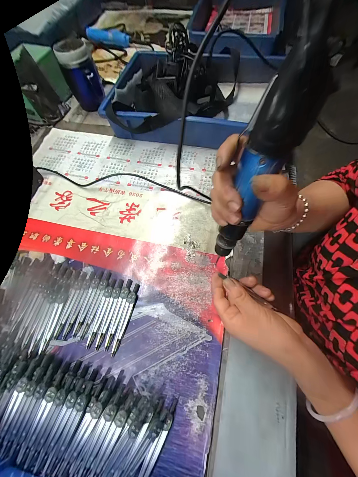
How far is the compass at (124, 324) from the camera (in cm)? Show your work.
Opposite edges: (137, 283), (112, 356)
Real size: about 12.9 cm
Size in the image = sqrt((137 - 112)^2 + (356 - 283)^2) = 77 px
Focal length: about 180 px
Distance = focal length * real size / size in the image = 180 * 12.9 / 77 = 30.2 cm
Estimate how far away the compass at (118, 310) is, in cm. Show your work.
Opposite edges: (130, 279), (104, 349)
Real size: about 12.8 cm
Size in the image = sqrt((130 - 104)^2 + (349 - 279)^2) = 75 px
Distance = focal length * real size / size in the image = 180 * 12.8 / 75 = 30.7 cm
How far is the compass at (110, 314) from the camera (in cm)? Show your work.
Opposite edges: (121, 279), (95, 350)
Real size: about 12.7 cm
Size in the image = sqrt((121 - 95)^2 + (350 - 279)^2) = 76 px
Distance = focal length * real size / size in the image = 180 * 12.7 / 76 = 30.1 cm
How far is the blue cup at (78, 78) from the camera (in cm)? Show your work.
Opposite edges: (65, 38), (96, 111)
Real size: about 21.0 cm
Size in the image = sqrt((96 - 65)^2 + (111 - 38)^2) = 79 px
Distance = focal length * real size / size in the image = 180 * 21.0 / 79 = 47.8 cm
